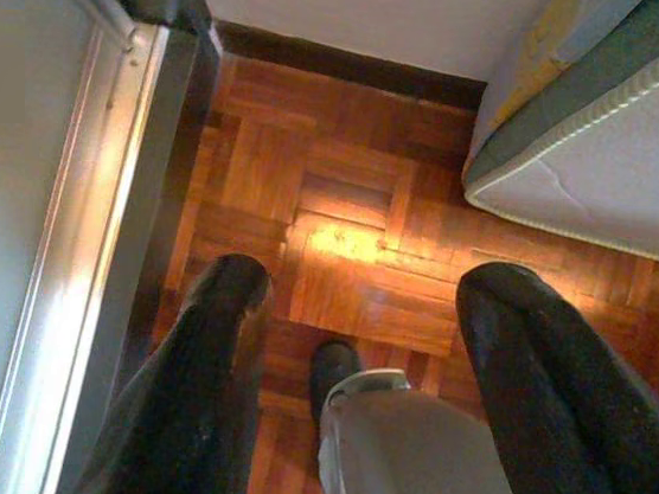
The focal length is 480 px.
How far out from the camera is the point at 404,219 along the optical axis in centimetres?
64.2

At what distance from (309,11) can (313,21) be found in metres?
0.020

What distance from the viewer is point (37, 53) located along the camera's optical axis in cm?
42.7

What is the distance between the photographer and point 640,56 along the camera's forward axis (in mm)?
252

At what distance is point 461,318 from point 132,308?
50.8 centimetres

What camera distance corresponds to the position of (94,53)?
0.500m

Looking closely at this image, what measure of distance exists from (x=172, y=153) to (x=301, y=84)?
19.9 centimetres

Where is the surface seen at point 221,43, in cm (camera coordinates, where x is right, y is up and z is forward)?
(-13.9, 26.2, 62.4)

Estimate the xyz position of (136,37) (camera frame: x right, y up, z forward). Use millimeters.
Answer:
(-210, 229, 529)

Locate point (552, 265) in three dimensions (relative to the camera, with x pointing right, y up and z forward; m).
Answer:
(0.298, -0.025, 0.640)

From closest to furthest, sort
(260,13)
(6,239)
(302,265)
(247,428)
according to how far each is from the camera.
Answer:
(247,428) → (6,239) → (260,13) → (302,265)

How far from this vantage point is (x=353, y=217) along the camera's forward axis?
64.1 cm

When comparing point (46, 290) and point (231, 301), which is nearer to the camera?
point (231, 301)

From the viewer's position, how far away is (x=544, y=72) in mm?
362

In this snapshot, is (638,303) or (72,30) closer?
(72,30)

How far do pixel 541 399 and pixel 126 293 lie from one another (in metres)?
0.536

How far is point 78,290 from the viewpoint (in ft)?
1.690

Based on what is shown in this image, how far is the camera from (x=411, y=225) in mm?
641

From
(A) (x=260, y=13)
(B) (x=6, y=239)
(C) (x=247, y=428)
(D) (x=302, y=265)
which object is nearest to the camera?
(C) (x=247, y=428)

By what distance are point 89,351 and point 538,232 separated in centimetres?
57.0

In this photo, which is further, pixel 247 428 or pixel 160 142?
pixel 160 142

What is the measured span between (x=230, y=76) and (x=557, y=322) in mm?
644

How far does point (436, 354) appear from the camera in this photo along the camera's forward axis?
2.083 feet
